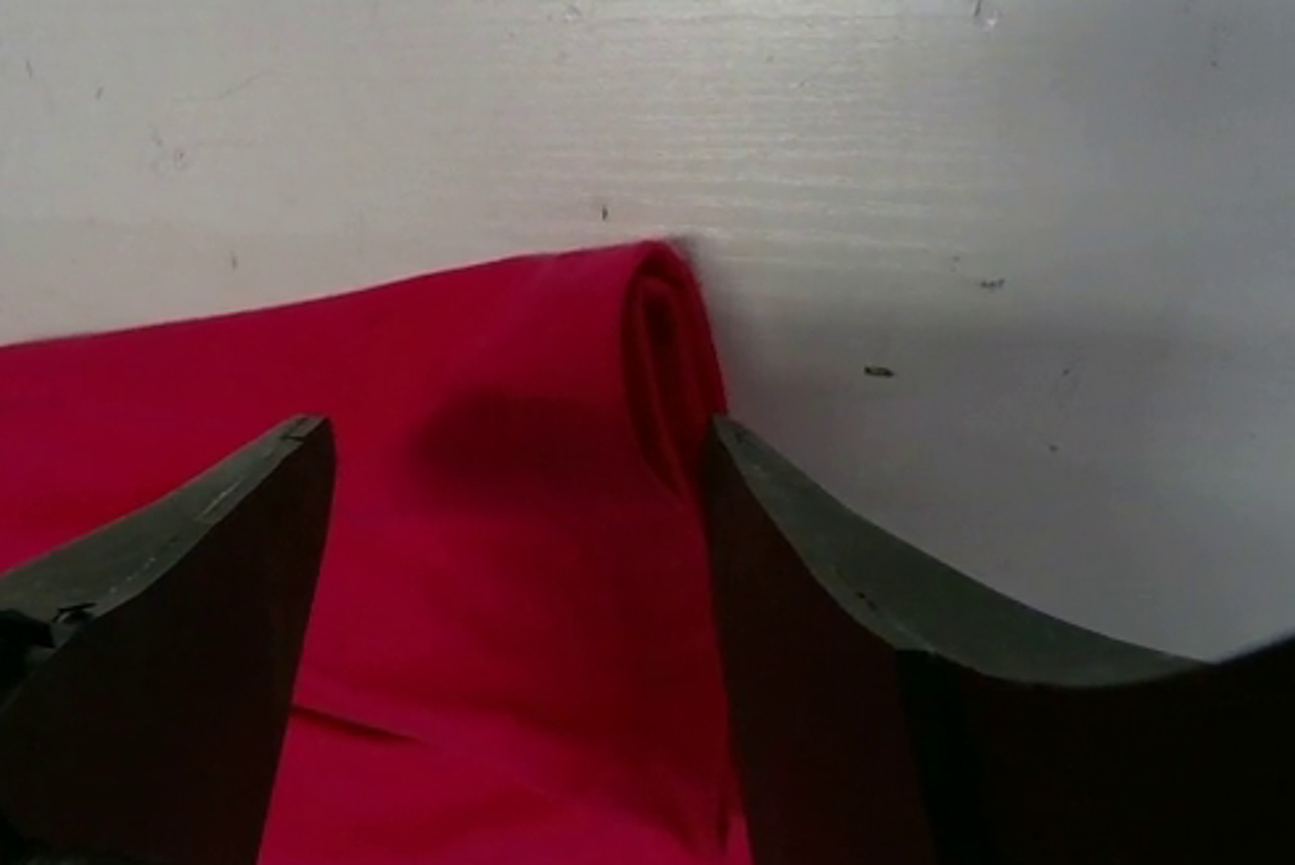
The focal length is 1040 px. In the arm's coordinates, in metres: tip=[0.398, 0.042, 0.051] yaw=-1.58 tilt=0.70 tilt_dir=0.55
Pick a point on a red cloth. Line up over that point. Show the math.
Red cloth: pixel (508, 776)
Going straight down, the gripper lands at: (575, 392)
Gap right in the picture ~ -0.017 m
Gap up in the picture ~ -0.089 m
Picture right, in the arm's axes = (cos(yaw), sin(yaw)) = (cos(-1.58), sin(-1.58)) = (-0.009, -1.000)
Picture up, in the arm's axes = (-sin(yaw), cos(yaw)) = (1.000, -0.009)
Move = gap right * picture right + gap up * picture up = -0.017 * (-0.009, -1.000) + (-0.089) * (1.000, -0.009) = (-0.089, 0.018) m
Target = tip + move = (0.398, 0.042) + (-0.089, 0.018) = (0.309, 0.060) m
Length of the move = sqrt((-0.089)**2 + 0.018**2) = 0.091 m
Already lined up (within 0.02 m)? 0.091 >= 0.02, so no
